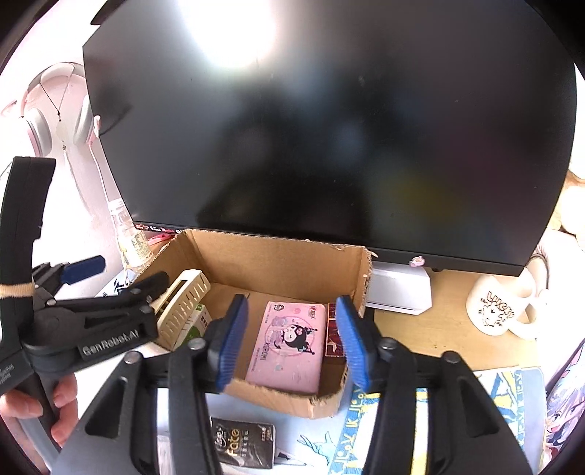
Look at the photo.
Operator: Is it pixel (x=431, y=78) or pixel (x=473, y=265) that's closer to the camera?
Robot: I'd say pixel (x=431, y=78).
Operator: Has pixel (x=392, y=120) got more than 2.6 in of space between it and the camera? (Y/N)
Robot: Y.
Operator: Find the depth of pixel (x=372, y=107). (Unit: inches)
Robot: The depth is 6 in.
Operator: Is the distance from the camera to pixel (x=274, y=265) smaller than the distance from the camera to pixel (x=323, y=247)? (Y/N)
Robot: N.
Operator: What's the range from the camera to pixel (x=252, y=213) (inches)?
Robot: It's about 10 in away.
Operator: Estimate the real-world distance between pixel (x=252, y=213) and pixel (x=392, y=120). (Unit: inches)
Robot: ~7 in
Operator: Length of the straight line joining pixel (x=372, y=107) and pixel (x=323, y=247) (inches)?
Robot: I'd say 6 in.
